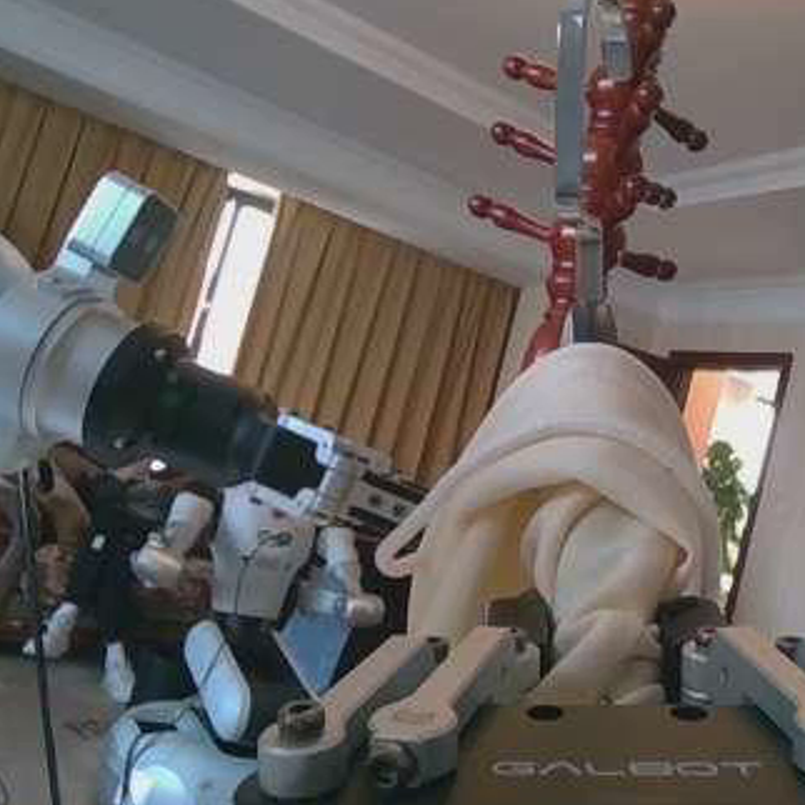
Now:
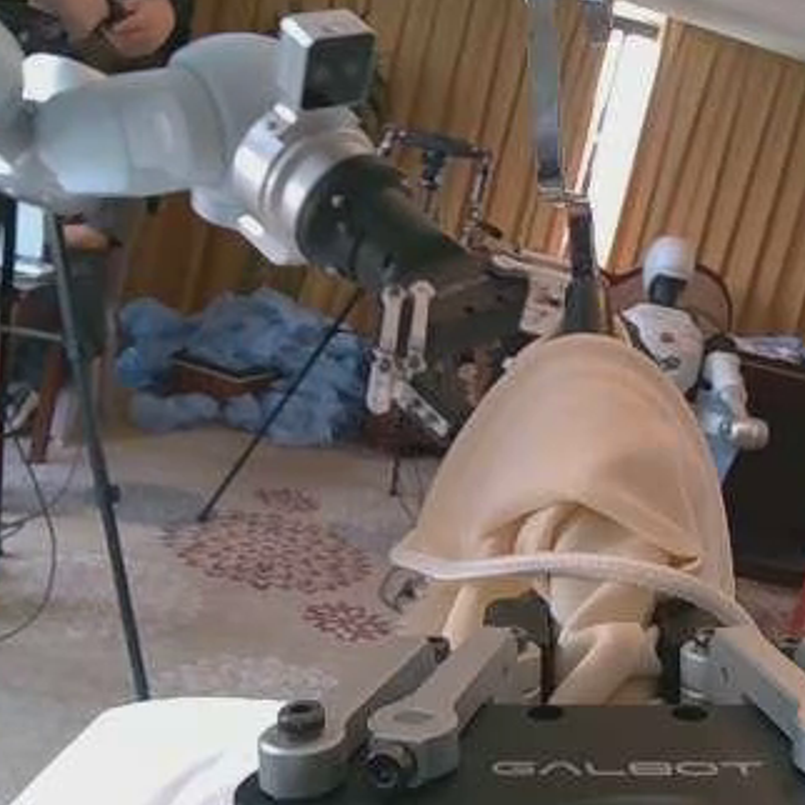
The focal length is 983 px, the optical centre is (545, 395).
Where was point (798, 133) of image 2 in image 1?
[410, 312]
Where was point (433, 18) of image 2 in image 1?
[25, 169]
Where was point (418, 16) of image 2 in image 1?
[8, 164]
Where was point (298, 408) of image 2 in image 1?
out of view
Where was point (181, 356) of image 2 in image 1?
out of view
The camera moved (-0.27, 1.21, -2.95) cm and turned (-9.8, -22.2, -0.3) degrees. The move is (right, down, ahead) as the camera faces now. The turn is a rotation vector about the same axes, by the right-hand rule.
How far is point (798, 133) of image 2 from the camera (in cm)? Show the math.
Match in image 1: (410, 312)
Lens distortion: small
Corrected for the turn = (410, 312) rotated by (9.8, 22.2, 0.3) degrees = (801, 133)
Disparity in x = 801 - 798 = 3 px, too small to triangulate
Depth ≈ 550.4 cm
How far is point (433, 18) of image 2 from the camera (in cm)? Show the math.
Match in image 1: (25, 169)
Lens distortion: small
Corrected for the turn = (25, 169) rotated by (9.8, 22.2, 0.3) degrees = (435, 18)
Disparity in x = 435 - 433 = 2 px, too small to triangulate
Depth ≈ 486.5 cm
